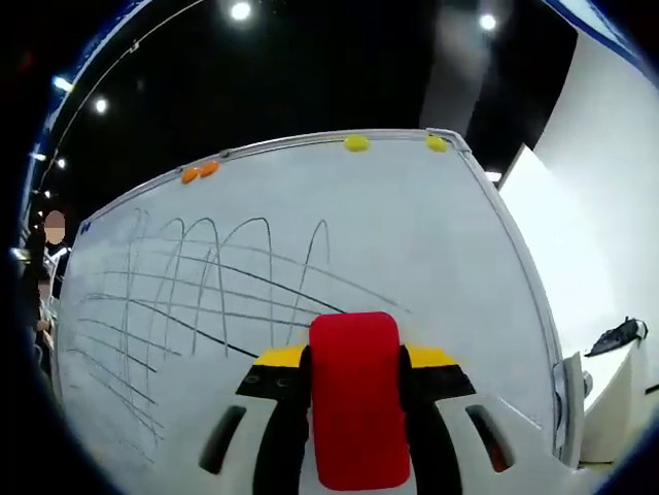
Query: Measure the straight-line distance from the red rectangular block eraser at (356,397) to the whiteboard at (432,268). Round it. Say it as you would aloud.
Result: Ten centimetres.
Query: Give me the range from the camera to the whiteboard at (432,268). Round it. Say it as you would aloud.
Result: Fifteen centimetres.
Query: Which of these two is further from the camera: the red rectangular block eraser at (356,397), pixel (489,237)?
Result: Pixel (489,237).
Query: Pixel (445,152) is further than pixel (177,355) by how much? Round it. Say it as you would aloud.
Result: Eleven centimetres.
Query: What's the z-distance of pixel (322,113) from the camera? Round it. Say it as you would aloud.
Result: One hundred fifteen centimetres.
Query: what is distance of pixel (399,278) to the camera
Round it. Say it as you would aloud.
Result: Fifteen centimetres.
